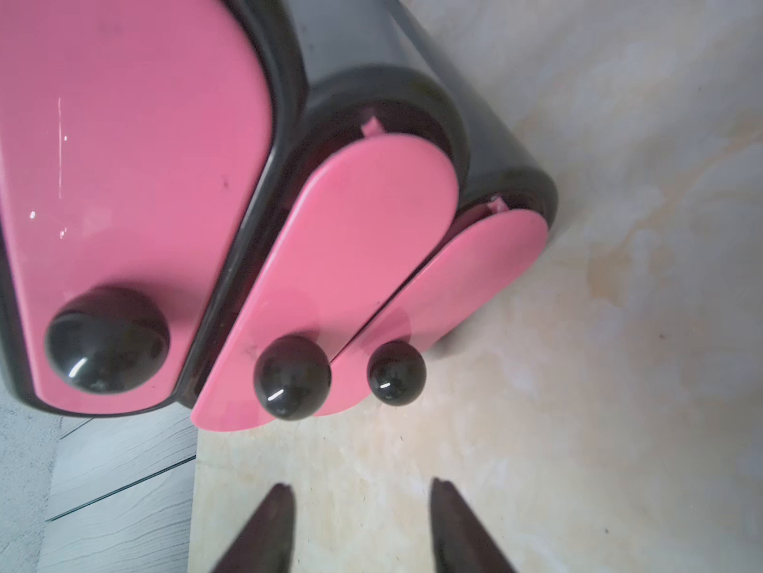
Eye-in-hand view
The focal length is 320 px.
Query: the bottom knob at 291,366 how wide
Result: 28 millimetres
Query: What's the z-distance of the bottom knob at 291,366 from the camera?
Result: 113 millimetres
